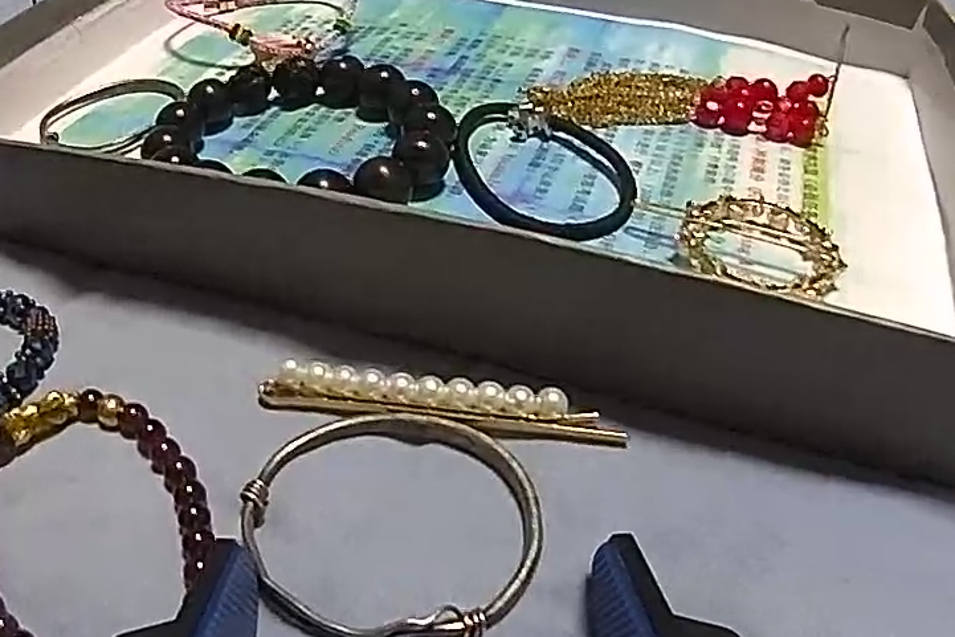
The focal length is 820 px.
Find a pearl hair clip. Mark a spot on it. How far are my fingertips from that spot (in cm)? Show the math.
Where the fingertips would meet: pixel (424, 584), depth: about 12.9 cm
Pearl hair clip: pixel (305, 386), depth: about 15.4 cm
Ahead = object depth - fingertip depth = 15.4 - 12.9 = 2.5 cm
Right of the fingertips: about -2.2 cm
Down from the fingertips: about -3.2 cm
Total distance = sqrt(ahead^2 + right^2 + down^2) = sqrt(2.5^2 + (-2.2)^2 + (-3.2)^2) = 4.6 cm
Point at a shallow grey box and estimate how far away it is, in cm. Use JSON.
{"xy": [849, 386], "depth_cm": 12.5}
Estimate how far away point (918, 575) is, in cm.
11.8
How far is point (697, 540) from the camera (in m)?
0.124
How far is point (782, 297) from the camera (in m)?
0.120
